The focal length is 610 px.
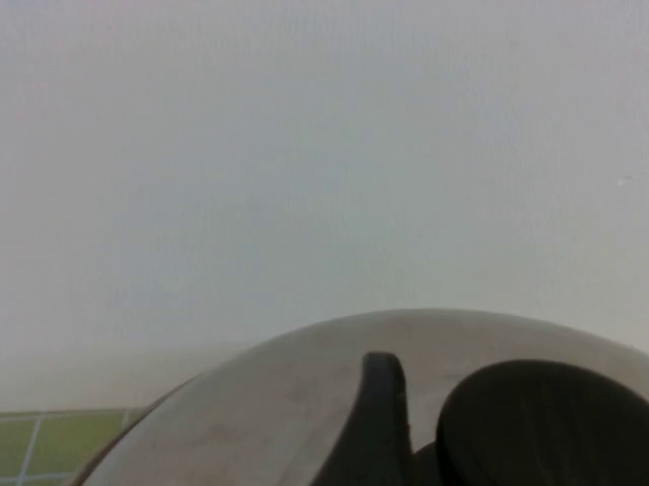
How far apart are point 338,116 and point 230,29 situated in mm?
60

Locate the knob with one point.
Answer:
(549, 425)

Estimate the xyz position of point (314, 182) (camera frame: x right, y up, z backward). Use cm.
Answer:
(-0.3, 3.3, -29.6)

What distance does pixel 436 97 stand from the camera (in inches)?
10.93

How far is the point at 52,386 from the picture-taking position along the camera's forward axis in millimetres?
360

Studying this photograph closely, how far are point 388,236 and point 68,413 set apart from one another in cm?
22.7

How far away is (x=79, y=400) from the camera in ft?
1.202

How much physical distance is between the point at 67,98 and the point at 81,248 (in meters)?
0.077

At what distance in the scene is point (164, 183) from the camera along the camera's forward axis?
0.293 meters

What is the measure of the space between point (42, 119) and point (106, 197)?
0.146 ft

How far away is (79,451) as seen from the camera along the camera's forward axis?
1.162ft

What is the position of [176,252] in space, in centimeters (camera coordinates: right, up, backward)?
(-7.3, -0.1, -31.3)

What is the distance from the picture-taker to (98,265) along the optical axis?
315 mm

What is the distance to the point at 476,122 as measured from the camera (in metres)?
0.284

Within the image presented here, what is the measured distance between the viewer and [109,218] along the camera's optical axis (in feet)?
0.990
